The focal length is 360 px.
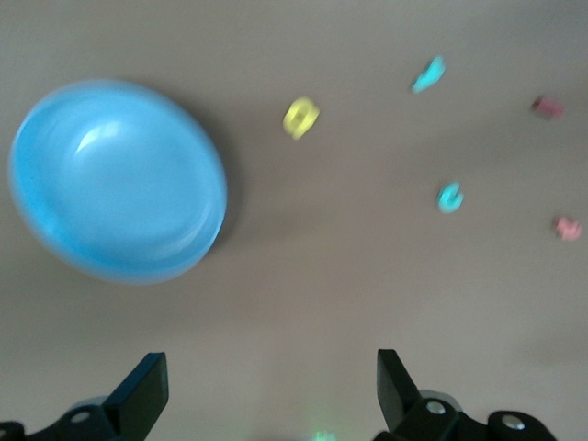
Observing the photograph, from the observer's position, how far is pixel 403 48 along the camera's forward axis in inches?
12.49

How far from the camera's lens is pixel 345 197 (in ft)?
1.242

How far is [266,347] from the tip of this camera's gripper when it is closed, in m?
0.322

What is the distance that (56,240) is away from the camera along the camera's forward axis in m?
0.364

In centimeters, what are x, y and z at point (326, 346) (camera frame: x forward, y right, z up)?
(47.1, 3.9, -16.2)

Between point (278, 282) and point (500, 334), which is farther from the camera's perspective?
point (500, 334)

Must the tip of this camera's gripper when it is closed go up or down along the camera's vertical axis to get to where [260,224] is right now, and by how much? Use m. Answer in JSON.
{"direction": "up", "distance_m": 0.062}

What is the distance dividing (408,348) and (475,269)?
0.140m

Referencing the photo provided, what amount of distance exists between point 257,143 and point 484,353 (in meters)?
0.417

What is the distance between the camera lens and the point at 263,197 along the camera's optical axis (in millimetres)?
375

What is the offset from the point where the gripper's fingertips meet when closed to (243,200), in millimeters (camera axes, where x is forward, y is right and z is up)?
(211, -46, 87)

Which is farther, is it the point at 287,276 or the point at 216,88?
the point at 287,276

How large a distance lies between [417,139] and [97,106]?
0.997 ft

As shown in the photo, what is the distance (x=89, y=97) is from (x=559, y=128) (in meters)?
0.451

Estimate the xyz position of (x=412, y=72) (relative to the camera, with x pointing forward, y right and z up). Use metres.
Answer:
(0.327, 0.107, 0.141)

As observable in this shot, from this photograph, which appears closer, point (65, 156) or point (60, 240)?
point (65, 156)

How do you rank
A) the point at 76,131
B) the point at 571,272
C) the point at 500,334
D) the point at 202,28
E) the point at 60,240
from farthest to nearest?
the point at 500,334
the point at 571,272
the point at 60,240
the point at 76,131
the point at 202,28

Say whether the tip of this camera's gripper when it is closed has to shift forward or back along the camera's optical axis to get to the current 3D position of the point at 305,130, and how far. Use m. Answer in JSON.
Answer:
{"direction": "forward", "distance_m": 0.181}

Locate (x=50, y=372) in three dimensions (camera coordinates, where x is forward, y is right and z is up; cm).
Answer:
(47.4, -33.1, -19.9)

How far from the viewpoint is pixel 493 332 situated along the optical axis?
471 millimetres

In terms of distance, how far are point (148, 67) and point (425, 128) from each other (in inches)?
10.47

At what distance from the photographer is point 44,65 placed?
0.312 metres

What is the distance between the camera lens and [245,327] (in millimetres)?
452

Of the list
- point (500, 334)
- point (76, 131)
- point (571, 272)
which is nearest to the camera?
point (76, 131)

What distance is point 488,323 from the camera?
0.465 meters

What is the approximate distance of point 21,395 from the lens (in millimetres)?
491

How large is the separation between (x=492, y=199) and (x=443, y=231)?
6.1cm
